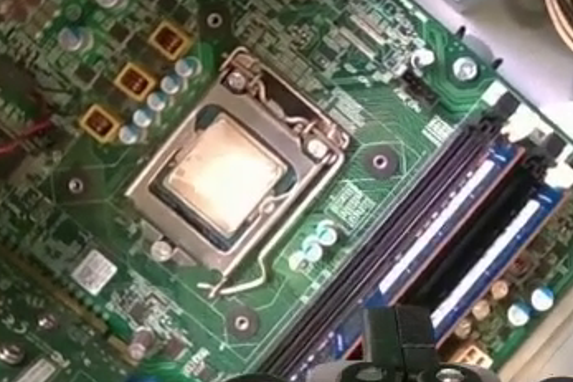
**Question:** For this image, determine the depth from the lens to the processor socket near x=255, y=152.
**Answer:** I'd estimate 0.222 m.

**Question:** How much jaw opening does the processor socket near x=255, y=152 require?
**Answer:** roughly 0.068 m

